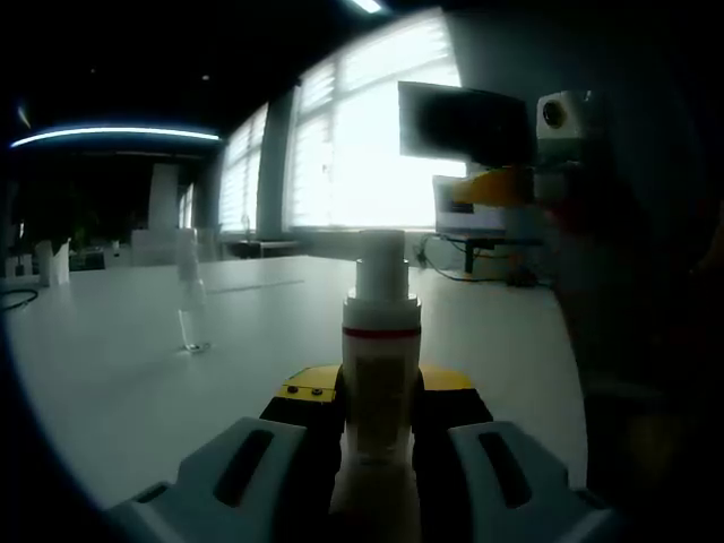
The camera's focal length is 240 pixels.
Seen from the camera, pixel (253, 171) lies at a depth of 2.8 m.
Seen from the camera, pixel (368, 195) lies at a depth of 1.7 m.
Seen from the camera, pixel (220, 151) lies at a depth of 3.6 m.
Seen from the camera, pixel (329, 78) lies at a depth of 2.0 m.
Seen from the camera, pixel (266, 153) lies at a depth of 2.6 m.
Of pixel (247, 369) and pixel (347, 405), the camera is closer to pixel (347, 405).
